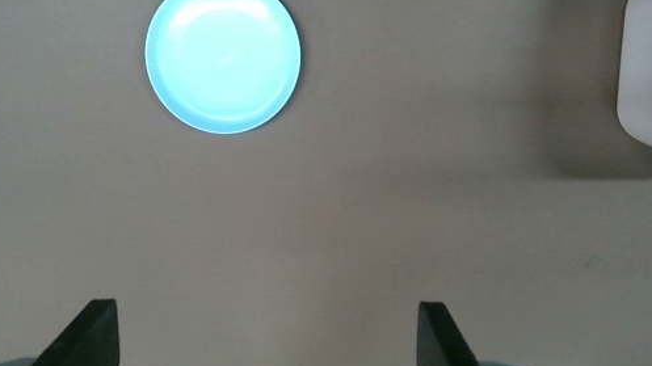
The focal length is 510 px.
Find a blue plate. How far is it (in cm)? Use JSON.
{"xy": [223, 47], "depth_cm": 61.0}
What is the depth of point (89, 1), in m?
0.61
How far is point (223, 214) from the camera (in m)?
0.66
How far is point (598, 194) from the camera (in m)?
0.62
